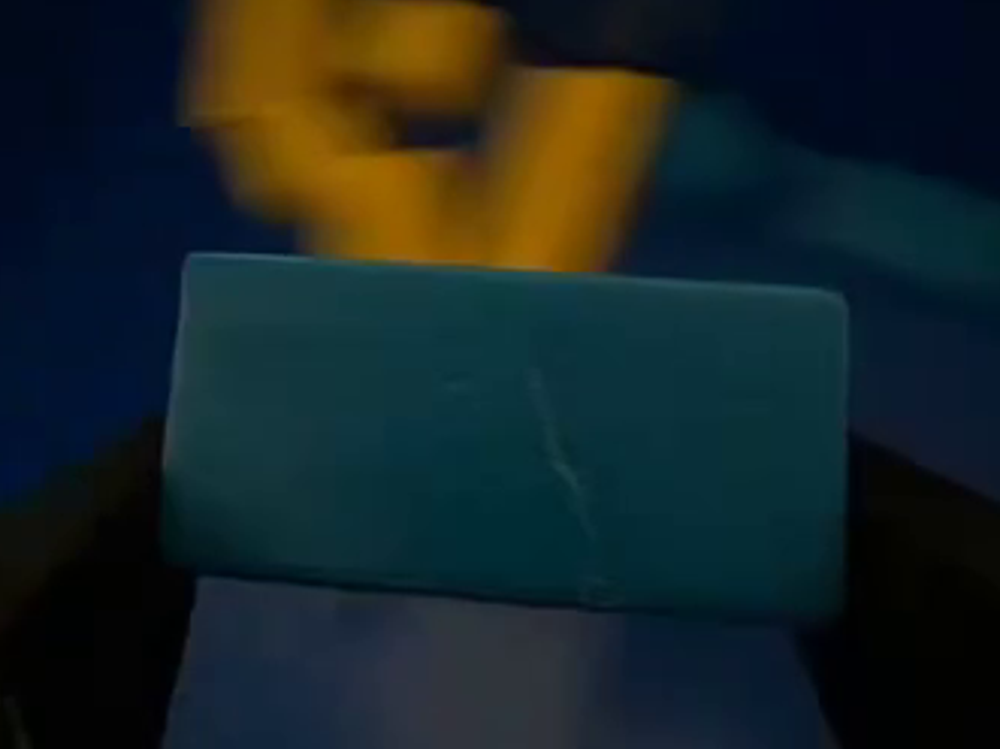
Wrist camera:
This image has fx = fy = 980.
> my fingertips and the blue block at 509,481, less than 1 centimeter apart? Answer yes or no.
No.
